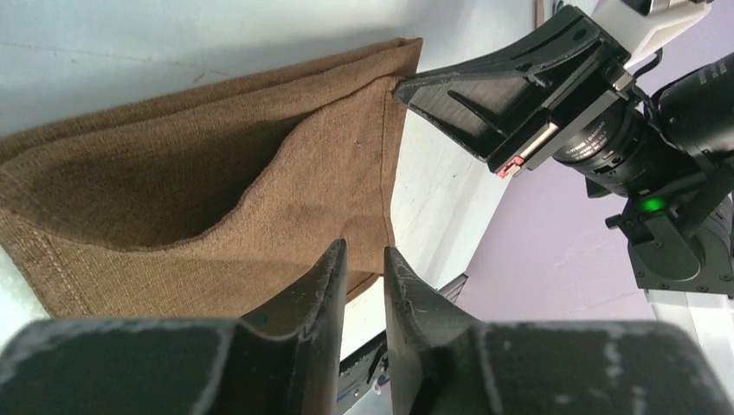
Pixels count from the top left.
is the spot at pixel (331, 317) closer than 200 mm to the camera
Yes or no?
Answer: Yes
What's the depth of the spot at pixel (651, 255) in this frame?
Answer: 266 mm
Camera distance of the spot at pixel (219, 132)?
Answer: 160 mm
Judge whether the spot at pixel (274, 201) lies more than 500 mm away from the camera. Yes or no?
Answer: No
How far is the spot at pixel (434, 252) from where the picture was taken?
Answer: 579 mm
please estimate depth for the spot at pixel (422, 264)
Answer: 557 mm
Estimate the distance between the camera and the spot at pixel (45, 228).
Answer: 122 mm
